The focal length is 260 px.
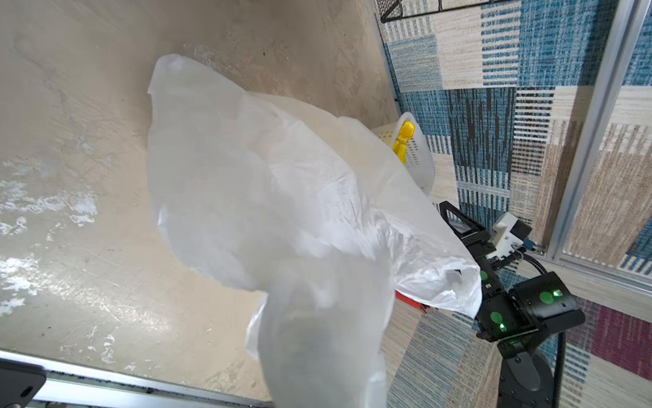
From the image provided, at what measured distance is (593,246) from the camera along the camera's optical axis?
28.85 inches

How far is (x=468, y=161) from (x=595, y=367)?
57.3 cm

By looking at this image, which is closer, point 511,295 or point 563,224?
point 511,295

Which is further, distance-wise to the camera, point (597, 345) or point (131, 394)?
point (597, 345)

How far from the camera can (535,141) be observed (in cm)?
60.6

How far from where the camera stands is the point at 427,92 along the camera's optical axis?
2.154ft

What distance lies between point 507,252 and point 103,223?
597mm

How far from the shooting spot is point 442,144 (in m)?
0.766

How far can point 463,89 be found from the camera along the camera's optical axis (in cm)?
60.3

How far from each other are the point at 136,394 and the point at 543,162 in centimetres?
89.7

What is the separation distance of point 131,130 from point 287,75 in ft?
0.787

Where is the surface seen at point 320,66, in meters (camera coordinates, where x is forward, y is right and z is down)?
(0.472, -0.010, -0.237)

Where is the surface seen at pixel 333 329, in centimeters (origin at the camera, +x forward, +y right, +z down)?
(11.4, 0.3, 5.0)

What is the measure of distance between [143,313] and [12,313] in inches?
4.76

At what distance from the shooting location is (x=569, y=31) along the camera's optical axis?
0.424 metres

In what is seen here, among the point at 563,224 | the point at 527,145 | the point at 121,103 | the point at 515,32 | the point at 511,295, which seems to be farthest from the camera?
the point at 563,224

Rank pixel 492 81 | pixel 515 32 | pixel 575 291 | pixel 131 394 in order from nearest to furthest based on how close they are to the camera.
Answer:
pixel 131 394
pixel 515 32
pixel 492 81
pixel 575 291

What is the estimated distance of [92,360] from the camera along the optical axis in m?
0.319

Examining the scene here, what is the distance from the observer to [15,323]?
0.858 ft

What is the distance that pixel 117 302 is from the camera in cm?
32.3

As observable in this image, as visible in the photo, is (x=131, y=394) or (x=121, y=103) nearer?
(x=121, y=103)

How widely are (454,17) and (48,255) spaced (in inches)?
27.64

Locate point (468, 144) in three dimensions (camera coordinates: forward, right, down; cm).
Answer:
(71.5, 38.6, -15.3)
